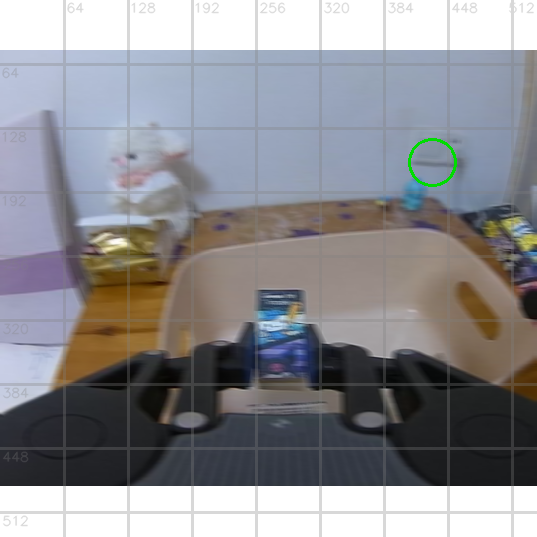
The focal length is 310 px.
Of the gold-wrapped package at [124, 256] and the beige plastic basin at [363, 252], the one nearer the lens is the beige plastic basin.
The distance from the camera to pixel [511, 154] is 631 millimetres.
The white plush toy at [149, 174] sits 476 millimetres from the camera.
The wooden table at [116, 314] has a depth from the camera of 397 millimetres.
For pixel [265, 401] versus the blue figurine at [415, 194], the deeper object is the blue figurine at [415, 194].
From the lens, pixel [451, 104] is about 547 millimetres away.
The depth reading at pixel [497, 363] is 222 millimetres.
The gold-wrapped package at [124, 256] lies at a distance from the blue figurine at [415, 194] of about 571 millimetres.
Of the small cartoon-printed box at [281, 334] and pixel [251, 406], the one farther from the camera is pixel [251, 406].
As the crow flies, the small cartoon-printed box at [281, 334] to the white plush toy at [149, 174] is 436 millimetres.
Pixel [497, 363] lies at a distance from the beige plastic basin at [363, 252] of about 186 millimetres.
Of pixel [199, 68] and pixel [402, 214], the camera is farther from pixel [402, 214].
